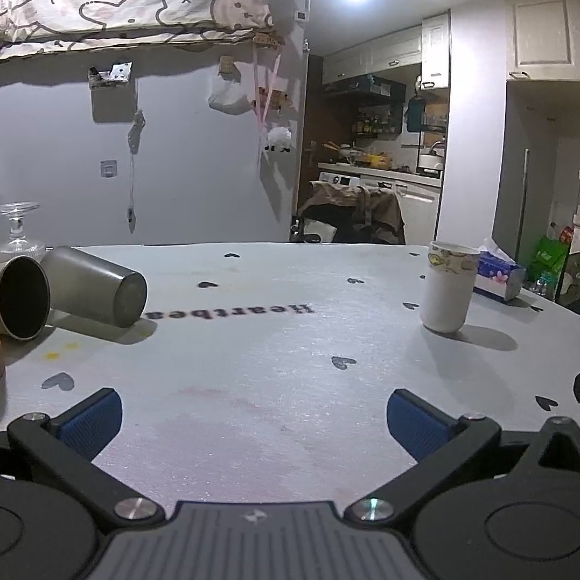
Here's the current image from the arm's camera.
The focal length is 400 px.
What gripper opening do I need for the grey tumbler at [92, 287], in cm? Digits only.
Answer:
6.5
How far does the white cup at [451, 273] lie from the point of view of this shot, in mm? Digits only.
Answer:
416
